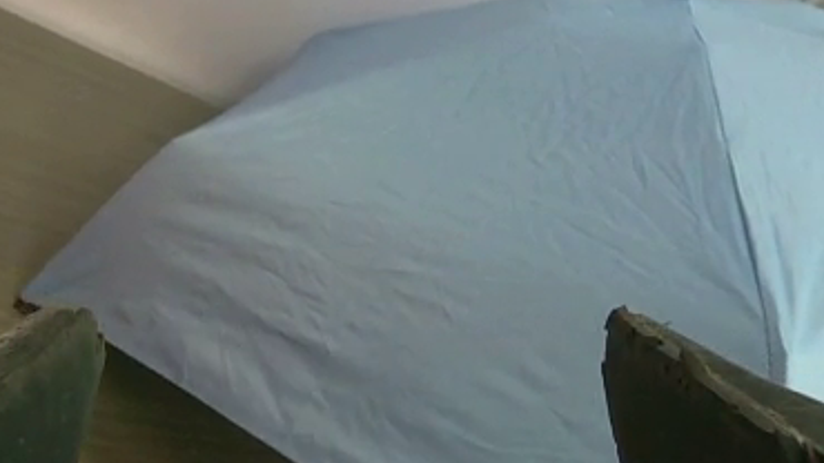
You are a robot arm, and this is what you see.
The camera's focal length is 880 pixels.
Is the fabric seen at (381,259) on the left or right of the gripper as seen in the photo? Right, judging by the image.
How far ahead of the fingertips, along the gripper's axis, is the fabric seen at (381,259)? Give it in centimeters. Roughly 17.8 cm ahead of the tips.
